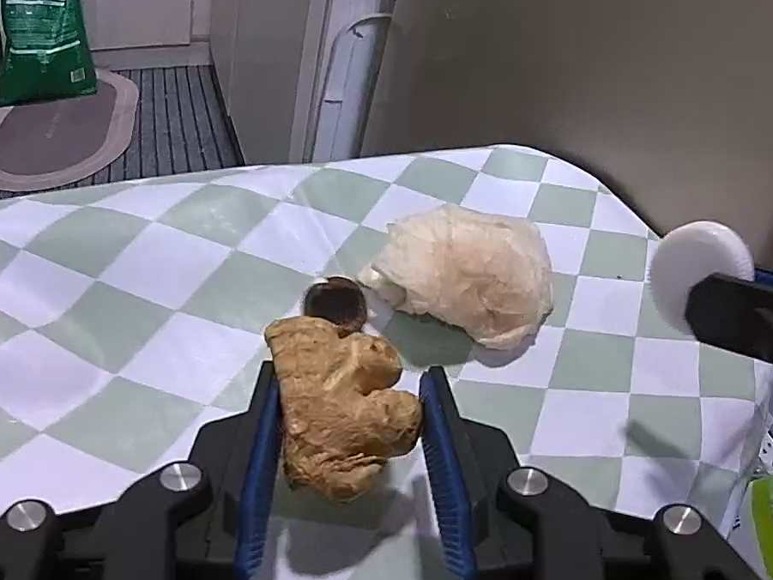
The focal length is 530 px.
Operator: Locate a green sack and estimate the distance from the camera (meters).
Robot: (45, 21), 1.013 metres
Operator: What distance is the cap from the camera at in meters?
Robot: About 0.114 metres.
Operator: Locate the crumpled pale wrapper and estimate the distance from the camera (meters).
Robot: (464, 274), 0.171 metres
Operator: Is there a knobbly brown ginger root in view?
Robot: yes
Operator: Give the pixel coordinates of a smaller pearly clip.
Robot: The camera can't see the smaller pearly clip from here.
